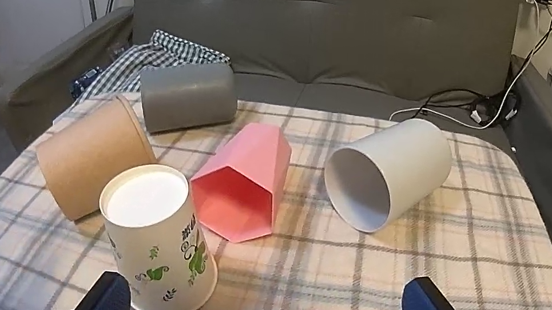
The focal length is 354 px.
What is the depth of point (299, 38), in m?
0.914
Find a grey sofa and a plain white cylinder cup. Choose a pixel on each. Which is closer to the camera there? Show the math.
Grey sofa: pixel (324, 22), depth ≈ 87.3 cm
Plain white cylinder cup: pixel (388, 171), depth ≈ 23.7 cm
Depths: 23.7 < 87.3
Closer to the camera: plain white cylinder cup
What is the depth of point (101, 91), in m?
0.806
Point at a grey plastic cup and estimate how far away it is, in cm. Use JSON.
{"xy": [187, 103], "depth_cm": 35.8}
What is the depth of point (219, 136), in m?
0.380
